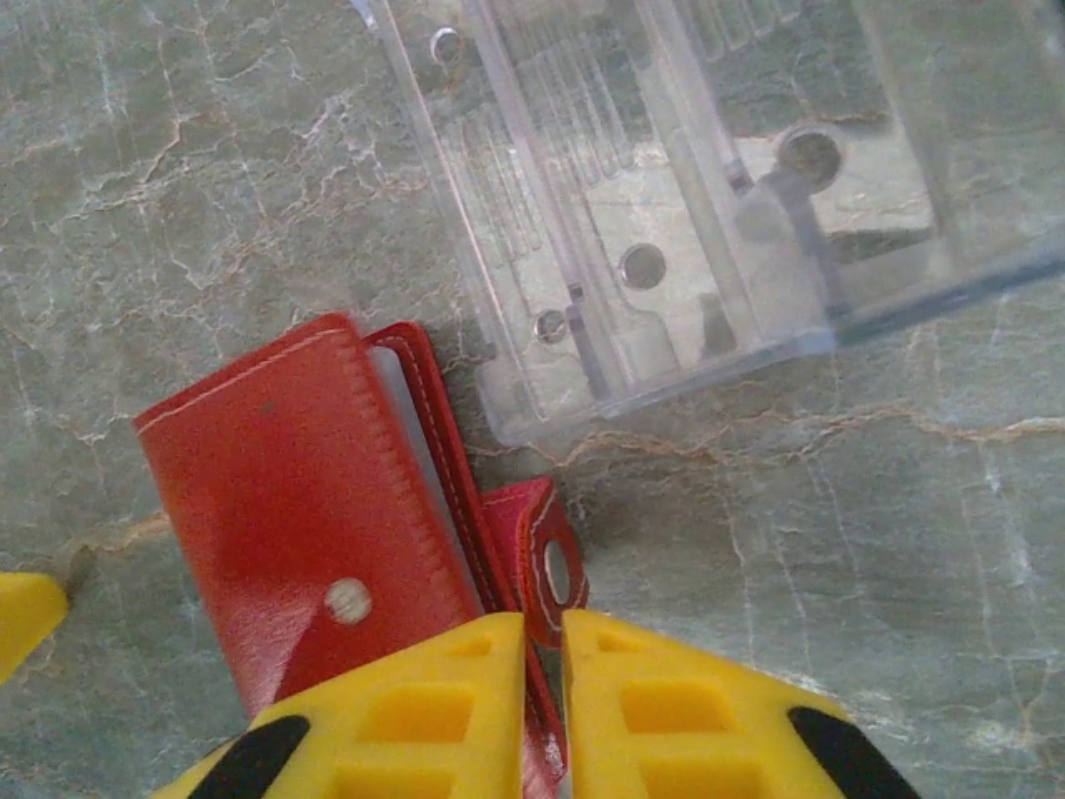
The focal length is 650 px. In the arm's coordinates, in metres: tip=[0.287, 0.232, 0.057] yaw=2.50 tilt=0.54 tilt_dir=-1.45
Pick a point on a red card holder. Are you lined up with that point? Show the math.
Red card holder: at (283, 483)
Where the gripper would land: (619, 554)
Offset right in the image ≈ -0.059 m
Offset up in the image ≈ 0.016 m
Image right, in the arm's axes = (cos(yaw), sin(yaw)) = (cos(2.50), sin(2.50)) = (-0.801, 0.598)
Image up, in the arm's axes = (-sin(yaw), cos(yaw)) = (-0.598, -0.801)
Move = offset right * image right + offset up * image up = -0.059 * (-0.801, 0.598) + 0.016 * (-0.598, -0.801) = (0.038, -0.048) m
Target = tip + move = (0.287, 0.232) + (0.038, -0.048) = (0.325, 0.184) m
Distance to move = sqrt(0.038^2 + (-0.048)^2) = 0.061 m
Lined up (within 0.02 m)? 0.061 >= 0.02, so no
